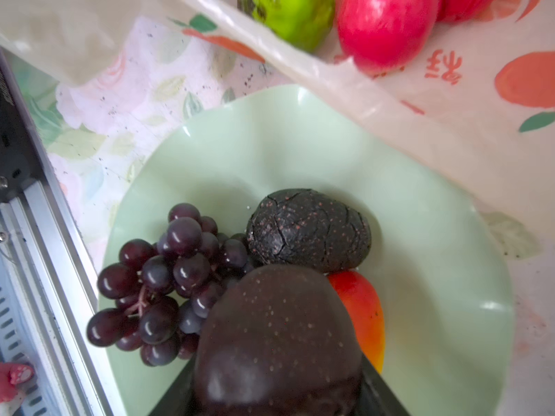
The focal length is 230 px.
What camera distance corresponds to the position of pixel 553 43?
0.557 feet

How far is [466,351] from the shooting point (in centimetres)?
11.5

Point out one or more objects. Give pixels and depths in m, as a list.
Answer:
- cracked black fruit (308,231): 0.132 m
- pale green scalloped bowl (420,274): 0.141 m
- mango (362,313): 0.131 m

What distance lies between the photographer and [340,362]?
6.4 centimetres

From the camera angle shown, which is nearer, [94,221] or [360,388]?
[360,388]

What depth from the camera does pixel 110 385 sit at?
0.208 metres

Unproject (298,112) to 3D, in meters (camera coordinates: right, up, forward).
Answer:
(0.012, 0.053, 0.143)

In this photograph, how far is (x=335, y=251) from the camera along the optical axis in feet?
0.441

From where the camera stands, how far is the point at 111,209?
0.722 ft

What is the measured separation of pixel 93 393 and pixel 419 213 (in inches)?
12.20

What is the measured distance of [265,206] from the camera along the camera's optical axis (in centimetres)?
14.5

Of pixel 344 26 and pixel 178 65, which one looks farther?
pixel 178 65

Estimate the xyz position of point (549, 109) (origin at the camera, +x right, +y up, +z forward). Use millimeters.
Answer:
(190, 65, 167)

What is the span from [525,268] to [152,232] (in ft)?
0.848

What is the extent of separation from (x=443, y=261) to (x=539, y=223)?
97mm

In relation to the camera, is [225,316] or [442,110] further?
[442,110]

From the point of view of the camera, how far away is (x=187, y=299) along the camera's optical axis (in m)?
0.136

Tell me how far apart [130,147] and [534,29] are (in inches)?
12.99
